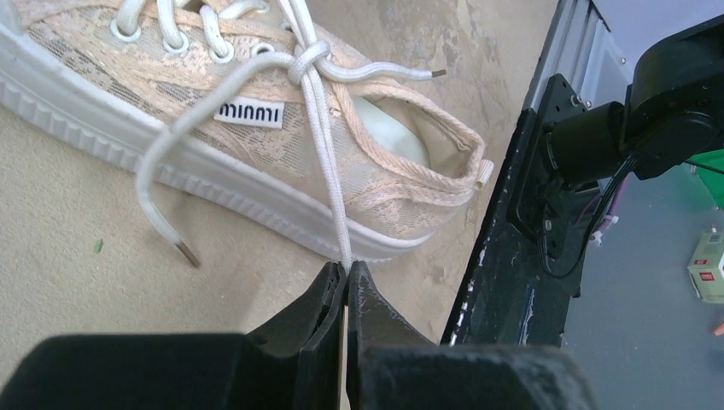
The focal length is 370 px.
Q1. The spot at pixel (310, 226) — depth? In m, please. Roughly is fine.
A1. 0.18 m

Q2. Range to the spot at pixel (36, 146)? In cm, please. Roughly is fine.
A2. 14 cm

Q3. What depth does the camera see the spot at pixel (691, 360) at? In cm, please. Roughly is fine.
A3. 45 cm

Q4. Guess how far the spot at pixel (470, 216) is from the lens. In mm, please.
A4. 284 mm

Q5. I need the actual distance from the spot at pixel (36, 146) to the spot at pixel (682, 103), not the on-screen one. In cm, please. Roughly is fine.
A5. 36 cm

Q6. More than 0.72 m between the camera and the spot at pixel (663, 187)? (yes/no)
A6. no

